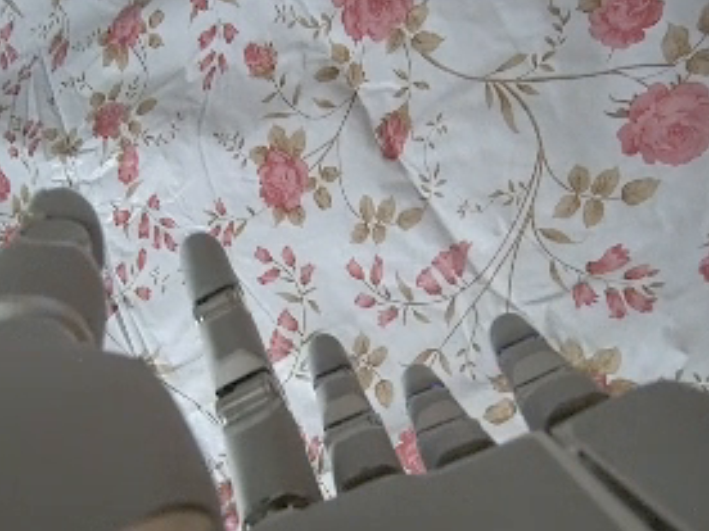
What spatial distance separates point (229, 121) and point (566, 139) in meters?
0.324

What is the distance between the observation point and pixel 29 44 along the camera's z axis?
0.754 metres

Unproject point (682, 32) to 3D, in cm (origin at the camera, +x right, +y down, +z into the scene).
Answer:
(23.7, -15.4, 47.2)

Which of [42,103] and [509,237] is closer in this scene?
[509,237]

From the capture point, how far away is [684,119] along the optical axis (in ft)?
1.528

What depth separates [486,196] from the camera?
0.515 meters

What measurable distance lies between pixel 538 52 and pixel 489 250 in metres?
0.152

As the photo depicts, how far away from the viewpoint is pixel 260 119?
0.597m

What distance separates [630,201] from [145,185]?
47.9 centimetres

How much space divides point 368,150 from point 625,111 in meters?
0.210

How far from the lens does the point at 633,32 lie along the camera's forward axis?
1.598ft

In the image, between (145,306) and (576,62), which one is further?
(145,306)

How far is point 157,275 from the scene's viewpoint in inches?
24.89

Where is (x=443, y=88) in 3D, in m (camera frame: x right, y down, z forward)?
(0.075, -0.142, 0.542)

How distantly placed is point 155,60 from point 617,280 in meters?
0.522

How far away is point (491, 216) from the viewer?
0.512m

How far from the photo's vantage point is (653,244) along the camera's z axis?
0.463 metres

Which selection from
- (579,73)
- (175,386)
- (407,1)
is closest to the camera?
(579,73)

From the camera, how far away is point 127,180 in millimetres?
646

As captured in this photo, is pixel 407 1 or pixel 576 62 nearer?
pixel 576 62

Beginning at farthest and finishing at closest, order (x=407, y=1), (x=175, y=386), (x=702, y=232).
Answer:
(x=175, y=386)
(x=407, y=1)
(x=702, y=232)

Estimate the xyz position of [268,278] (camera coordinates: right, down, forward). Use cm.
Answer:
(-9.2, 1.4, 58.9)

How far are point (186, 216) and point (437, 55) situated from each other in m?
0.295
